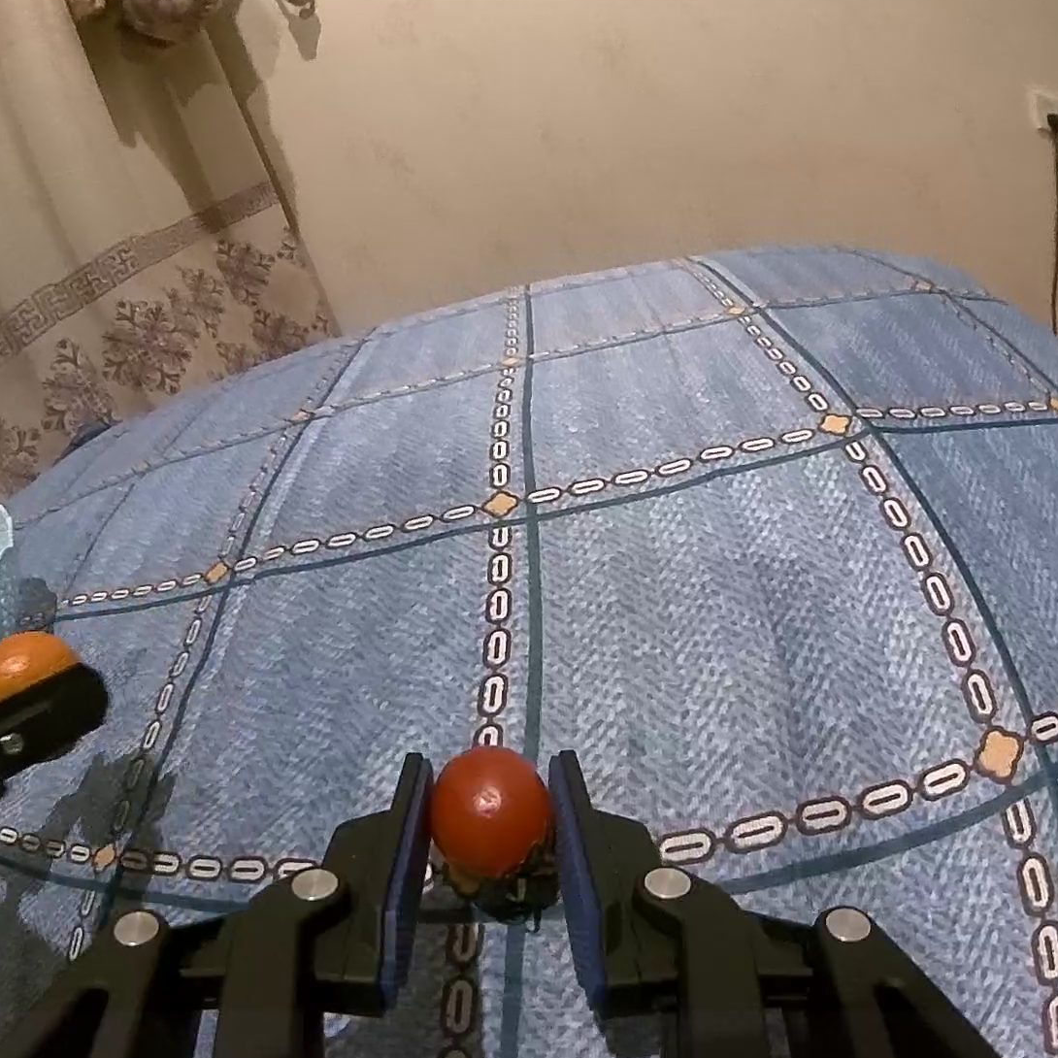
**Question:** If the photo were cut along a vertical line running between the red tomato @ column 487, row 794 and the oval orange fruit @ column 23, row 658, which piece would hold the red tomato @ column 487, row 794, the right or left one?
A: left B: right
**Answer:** B

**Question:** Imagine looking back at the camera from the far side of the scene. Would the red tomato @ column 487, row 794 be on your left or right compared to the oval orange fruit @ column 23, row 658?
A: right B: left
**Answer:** B

